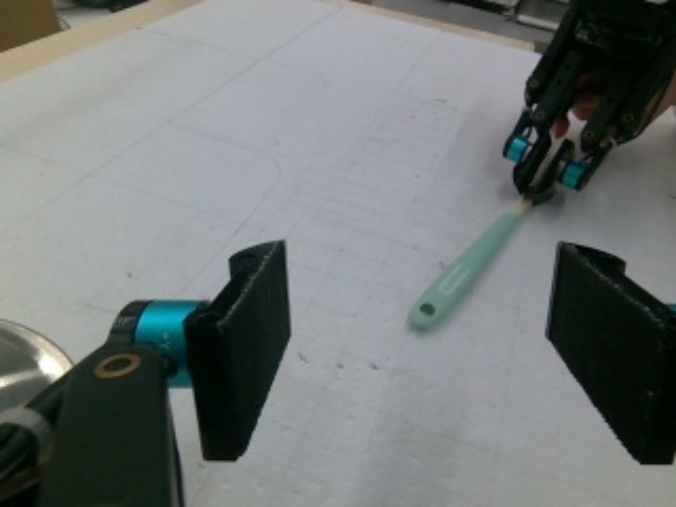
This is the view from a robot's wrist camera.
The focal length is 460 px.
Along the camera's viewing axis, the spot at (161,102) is 350 mm out.
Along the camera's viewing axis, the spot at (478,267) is 244 mm out.
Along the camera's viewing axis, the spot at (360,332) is 210 mm out.
